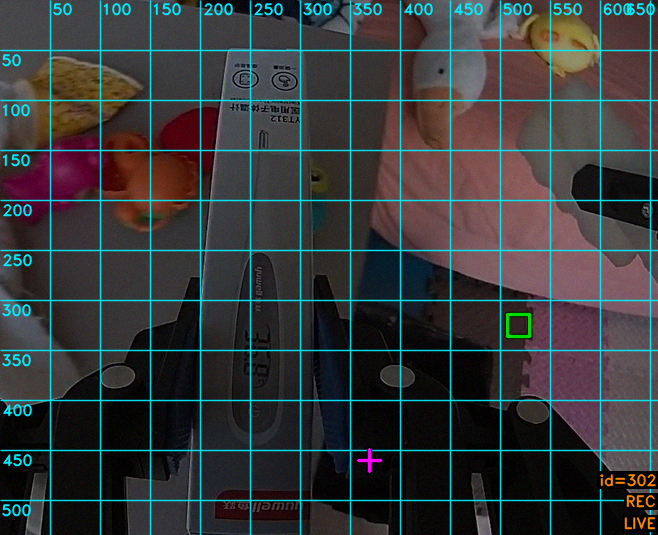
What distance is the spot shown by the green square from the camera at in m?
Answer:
about 1.097 metres
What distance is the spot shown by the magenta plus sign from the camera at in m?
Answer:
about 0.074 metres
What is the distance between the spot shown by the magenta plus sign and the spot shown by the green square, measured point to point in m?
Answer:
about 1.143 metres
